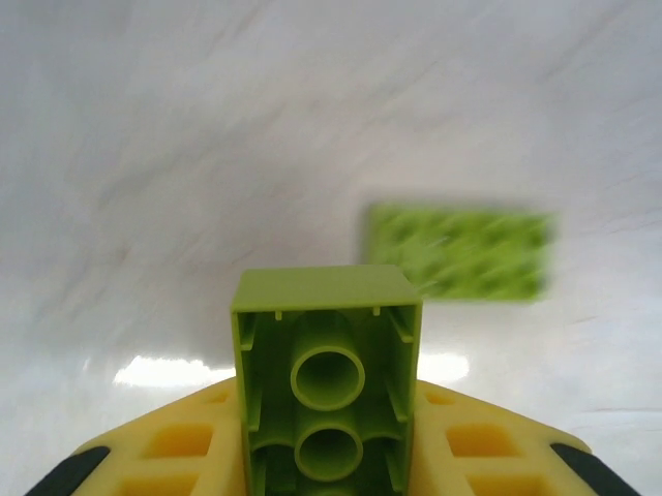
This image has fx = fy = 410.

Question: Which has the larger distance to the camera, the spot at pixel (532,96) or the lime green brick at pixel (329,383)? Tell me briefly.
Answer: The spot at pixel (532,96) lies farther out.

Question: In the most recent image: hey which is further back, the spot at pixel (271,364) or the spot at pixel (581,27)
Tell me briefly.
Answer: The spot at pixel (581,27) is further.

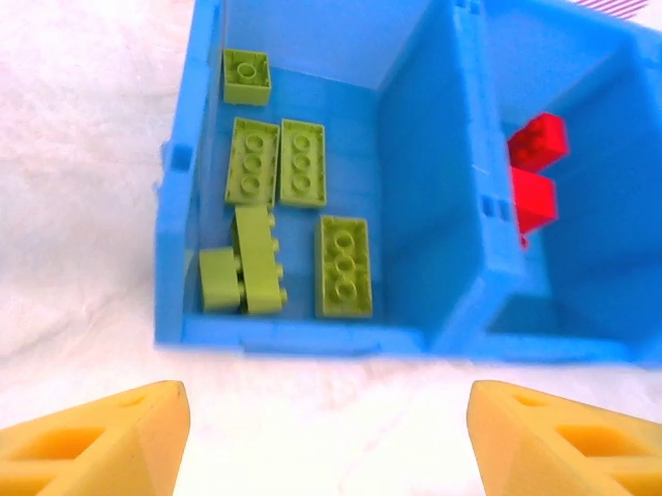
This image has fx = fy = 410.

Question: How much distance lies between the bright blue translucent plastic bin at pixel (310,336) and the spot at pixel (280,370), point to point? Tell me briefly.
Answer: My estimate is 5.5 cm.

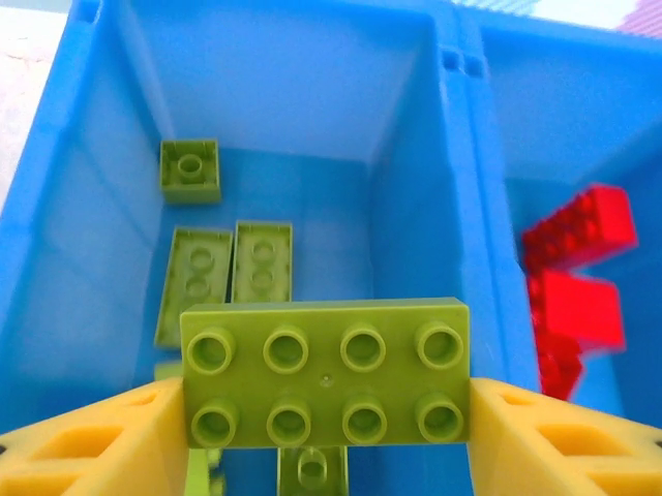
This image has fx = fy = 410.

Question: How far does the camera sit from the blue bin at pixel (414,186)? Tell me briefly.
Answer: Roughly 17.5 cm from the viewpoint.

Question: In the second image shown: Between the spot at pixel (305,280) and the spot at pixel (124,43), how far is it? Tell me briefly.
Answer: Roughly 21.7 cm in a straight line.

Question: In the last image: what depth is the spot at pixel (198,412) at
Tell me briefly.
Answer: About 8.5 cm from the camera.

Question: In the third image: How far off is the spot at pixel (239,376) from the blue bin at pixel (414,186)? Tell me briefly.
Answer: It's about 11.8 cm.

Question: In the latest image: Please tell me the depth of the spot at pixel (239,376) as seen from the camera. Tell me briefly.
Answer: It's about 8.7 cm away.

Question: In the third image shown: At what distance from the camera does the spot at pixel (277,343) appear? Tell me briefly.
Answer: About 8.7 cm.

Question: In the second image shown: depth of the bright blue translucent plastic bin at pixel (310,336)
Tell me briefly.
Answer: The depth is 21.0 cm.

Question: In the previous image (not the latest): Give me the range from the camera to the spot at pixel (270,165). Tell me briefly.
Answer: Depth: 28.0 cm.

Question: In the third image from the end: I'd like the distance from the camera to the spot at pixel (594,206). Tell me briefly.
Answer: Looks like 15.0 cm.

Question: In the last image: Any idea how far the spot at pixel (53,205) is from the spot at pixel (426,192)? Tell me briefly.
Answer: Looks like 13.1 cm.

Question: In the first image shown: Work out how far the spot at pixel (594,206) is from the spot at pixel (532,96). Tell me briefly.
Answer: ~4.8 cm

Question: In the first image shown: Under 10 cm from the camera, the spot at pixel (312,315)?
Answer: yes

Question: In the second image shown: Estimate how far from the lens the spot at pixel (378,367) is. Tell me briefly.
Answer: Maybe 27.1 cm.

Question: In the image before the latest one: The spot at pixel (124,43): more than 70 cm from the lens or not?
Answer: no

